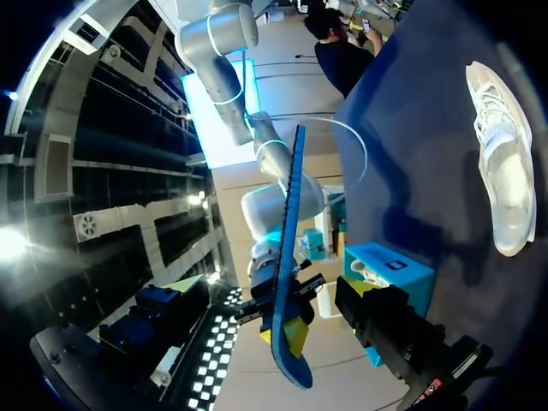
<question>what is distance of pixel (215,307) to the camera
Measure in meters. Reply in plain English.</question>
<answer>It's 5.93 metres away.</answer>
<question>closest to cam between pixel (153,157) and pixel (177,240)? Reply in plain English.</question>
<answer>Pixel (153,157) is in front.</answer>
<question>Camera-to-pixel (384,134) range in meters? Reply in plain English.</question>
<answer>It's 0.48 metres away.</answer>
